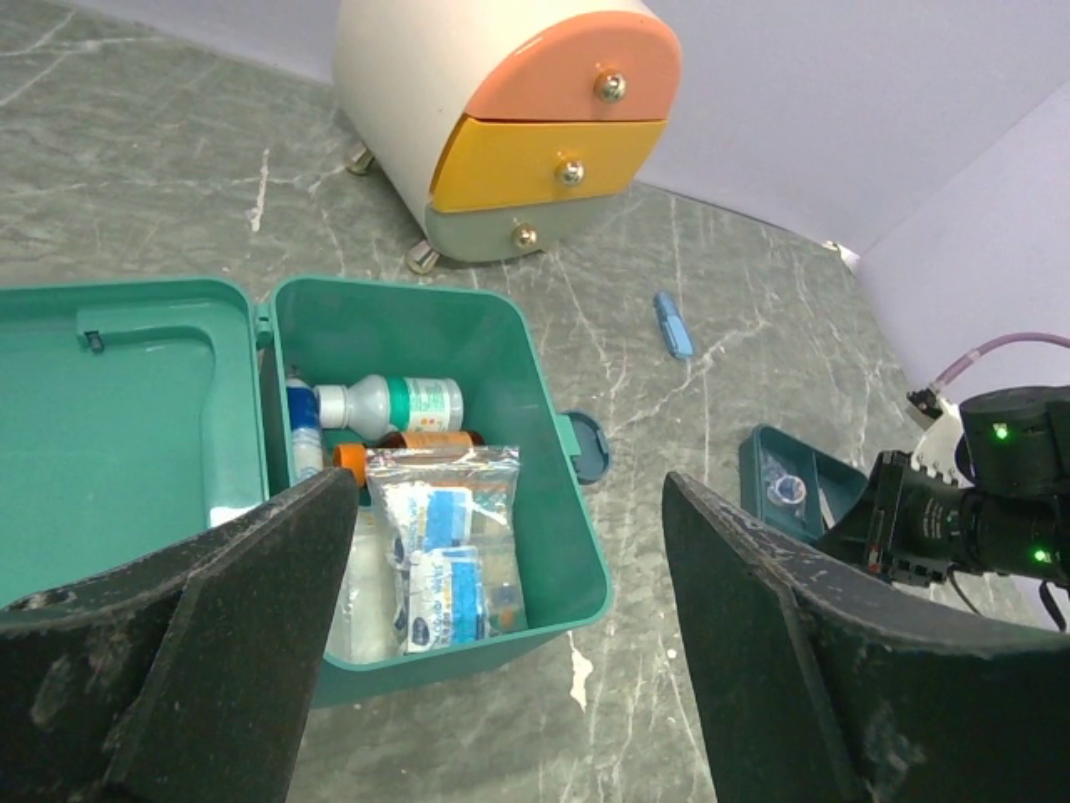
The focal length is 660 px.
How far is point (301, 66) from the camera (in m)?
0.659
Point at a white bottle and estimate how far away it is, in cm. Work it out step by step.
Pixel: (380, 405)
Edges: (320, 414), (461, 397)
Size in pixels = √((461 - 320)² + (414 - 397)²) = 142 px
True size ≈ 9.7 cm
Depth = focal length · true size / size in pixels = 660 · 9.7 / 142 = 45.1 cm
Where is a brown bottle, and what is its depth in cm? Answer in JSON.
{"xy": [346, 452], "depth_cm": 41.3}
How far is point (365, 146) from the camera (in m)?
0.605
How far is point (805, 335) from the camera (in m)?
0.824
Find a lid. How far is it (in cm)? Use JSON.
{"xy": [592, 460], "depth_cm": 40.5}
